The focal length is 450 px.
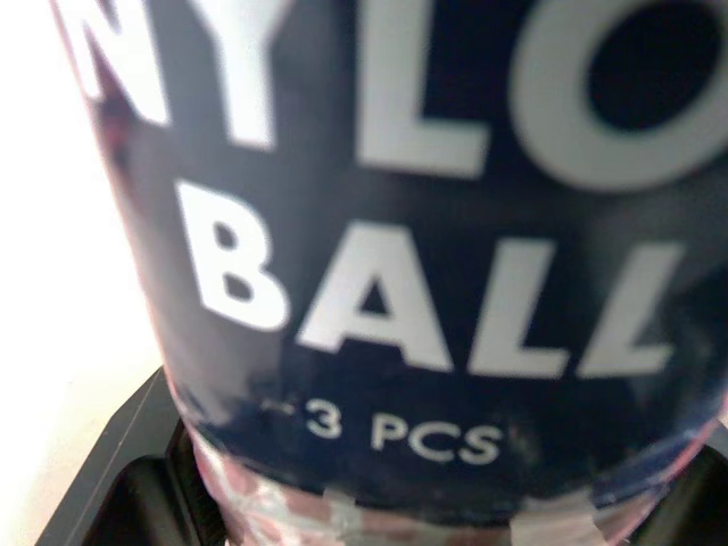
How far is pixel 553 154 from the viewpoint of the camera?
0.034 metres

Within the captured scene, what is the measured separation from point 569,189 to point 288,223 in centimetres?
2.3

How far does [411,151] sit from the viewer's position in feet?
0.113

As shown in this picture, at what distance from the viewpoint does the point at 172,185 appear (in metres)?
0.042

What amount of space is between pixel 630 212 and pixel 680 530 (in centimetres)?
5.1

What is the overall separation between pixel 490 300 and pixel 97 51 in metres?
0.041

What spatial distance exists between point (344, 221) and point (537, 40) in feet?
0.064

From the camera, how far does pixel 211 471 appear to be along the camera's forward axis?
6.0 cm

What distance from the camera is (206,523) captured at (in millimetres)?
67

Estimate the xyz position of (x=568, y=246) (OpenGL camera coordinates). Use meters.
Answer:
(0.017, 0.002, -0.037)

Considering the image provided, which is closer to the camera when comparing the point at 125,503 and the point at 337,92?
the point at 337,92

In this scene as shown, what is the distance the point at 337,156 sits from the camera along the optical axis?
36 mm

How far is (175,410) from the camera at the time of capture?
0.064m

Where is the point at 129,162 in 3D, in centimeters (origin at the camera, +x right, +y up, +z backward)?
(-2.3, 1.1, -4.3)

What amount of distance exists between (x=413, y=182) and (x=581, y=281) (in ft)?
0.057

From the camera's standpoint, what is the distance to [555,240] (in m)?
0.037

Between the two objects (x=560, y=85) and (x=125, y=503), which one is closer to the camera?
(x=560, y=85)

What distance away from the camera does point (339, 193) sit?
0.121 feet

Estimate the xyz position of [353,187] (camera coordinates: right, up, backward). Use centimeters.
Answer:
(-0.1, 0.7, -3.6)

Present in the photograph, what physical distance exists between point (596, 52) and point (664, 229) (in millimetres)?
16
